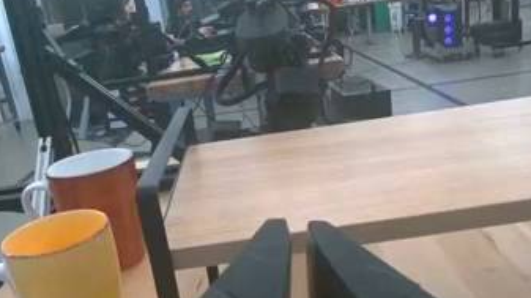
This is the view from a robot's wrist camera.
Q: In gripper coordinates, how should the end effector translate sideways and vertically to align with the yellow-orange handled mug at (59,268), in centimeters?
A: left: 14.7 centimeters and down: 14.8 centimeters
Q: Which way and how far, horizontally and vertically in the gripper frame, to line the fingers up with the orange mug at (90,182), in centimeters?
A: left: 16.1 centimeters and down: 13.4 centimeters
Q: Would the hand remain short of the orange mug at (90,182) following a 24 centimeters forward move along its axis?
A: yes
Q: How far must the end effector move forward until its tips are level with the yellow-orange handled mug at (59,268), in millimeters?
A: 235 millimeters
